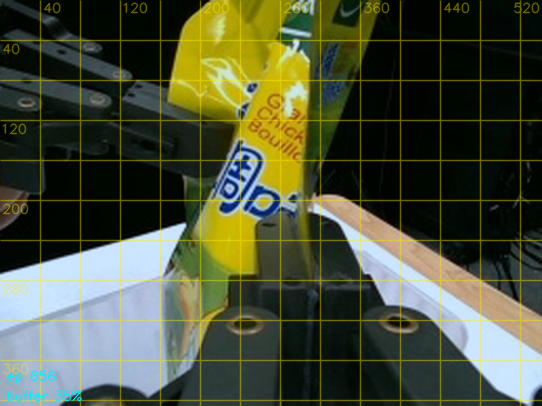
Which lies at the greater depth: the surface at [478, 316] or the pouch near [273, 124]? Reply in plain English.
For the surface at [478, 316] versus the pouch near [273, 124], the deeper object is the surface at [478, 316].

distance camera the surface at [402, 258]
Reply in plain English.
The surface at [402, 258] lies at roughly 487mm from the camera.

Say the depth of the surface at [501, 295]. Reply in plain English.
From the lens, the surface at [501, 295] is about 442mm away.

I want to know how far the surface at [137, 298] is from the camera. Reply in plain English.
From the viewpoint of this photo, the surface at [137, 298] is 263mm away.

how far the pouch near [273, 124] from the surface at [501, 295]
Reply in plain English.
Straight-line distance, the pouch near [273, 124] to the surface at [501, 295]: 416mm.

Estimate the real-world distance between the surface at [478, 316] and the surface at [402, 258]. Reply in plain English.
distance from the surface at [478, 316] to the surface at [402, 258] is roughly 113mm

